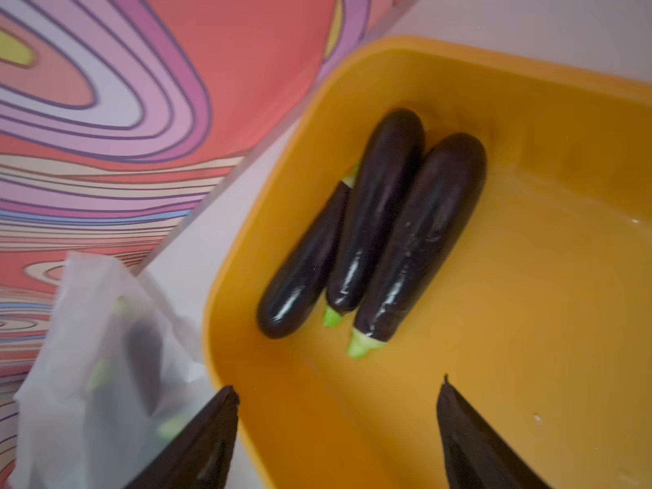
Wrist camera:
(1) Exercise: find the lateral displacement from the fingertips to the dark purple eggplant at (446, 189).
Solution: Should be 6.5 centimetres right.
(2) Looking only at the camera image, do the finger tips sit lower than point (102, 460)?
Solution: Nope.
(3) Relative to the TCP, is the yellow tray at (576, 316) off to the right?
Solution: Yep
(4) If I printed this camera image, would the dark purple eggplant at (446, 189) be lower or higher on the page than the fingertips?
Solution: The dark purple eggplant at (446, 189) is higher in the camera image.
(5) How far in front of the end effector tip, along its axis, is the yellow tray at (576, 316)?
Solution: Approximately 5.8 centimetres.
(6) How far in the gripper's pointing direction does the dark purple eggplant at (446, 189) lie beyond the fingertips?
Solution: About 10.3 centimetres along the axis.
